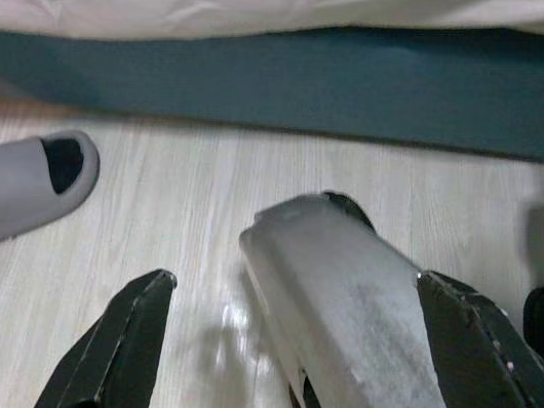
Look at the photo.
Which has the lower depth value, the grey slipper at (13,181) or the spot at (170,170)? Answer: grey slipper at (13,181)
